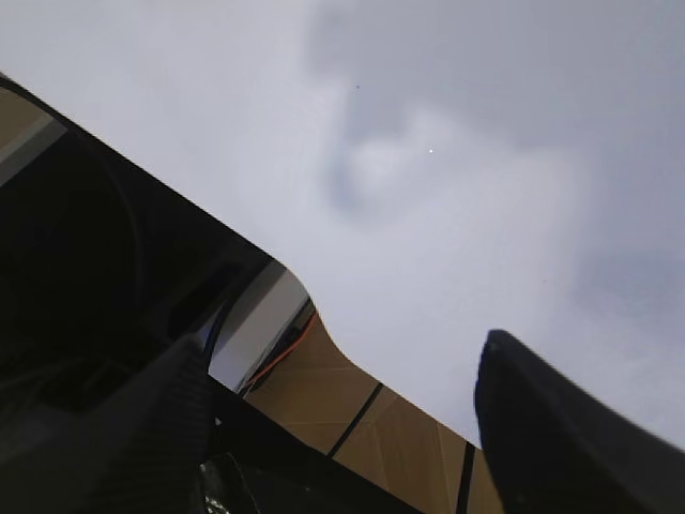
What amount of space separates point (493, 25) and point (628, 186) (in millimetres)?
84

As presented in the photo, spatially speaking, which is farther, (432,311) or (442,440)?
(442,440)

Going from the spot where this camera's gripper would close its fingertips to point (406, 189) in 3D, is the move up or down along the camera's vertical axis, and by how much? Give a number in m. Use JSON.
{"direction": "up", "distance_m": 0.046}

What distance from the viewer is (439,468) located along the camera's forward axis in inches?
48.53

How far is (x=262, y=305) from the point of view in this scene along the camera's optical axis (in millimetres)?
705

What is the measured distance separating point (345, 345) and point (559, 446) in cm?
18.7

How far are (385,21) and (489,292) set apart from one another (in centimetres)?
12.5

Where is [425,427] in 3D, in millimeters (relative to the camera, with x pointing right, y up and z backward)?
(183, -432, -1196)

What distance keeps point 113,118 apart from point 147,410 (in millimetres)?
189

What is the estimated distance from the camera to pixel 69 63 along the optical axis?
235 mm

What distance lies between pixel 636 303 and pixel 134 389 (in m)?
0.213

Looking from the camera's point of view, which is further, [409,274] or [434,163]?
[409,274]

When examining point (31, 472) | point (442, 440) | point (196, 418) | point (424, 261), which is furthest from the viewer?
point (442, 440)

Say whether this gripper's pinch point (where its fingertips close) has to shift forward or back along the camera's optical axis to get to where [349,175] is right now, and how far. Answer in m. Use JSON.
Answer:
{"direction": "forward", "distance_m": 0.110}

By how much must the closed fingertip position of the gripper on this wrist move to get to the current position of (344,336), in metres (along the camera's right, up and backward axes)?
(0.001, -0.024, -0.141)

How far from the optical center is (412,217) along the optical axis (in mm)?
233

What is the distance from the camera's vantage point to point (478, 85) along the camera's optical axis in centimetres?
20.8

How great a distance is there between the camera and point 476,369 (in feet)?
0.842

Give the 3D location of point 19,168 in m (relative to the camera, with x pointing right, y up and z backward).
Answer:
(-0.339, 0.071, -0.553)

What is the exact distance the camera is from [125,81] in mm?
233

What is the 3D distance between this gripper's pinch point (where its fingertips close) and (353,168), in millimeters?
122

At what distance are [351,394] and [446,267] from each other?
3.256ft

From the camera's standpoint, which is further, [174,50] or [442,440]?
[442,440]

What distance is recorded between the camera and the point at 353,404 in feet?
3.881

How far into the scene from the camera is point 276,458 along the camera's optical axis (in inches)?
11.69

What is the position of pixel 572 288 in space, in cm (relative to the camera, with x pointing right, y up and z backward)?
(10.0, -2.3, -23.2)

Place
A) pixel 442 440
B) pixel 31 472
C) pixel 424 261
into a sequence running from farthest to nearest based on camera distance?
1. pixel 442 440
2. pixel 424 261
3. pixel 31 472
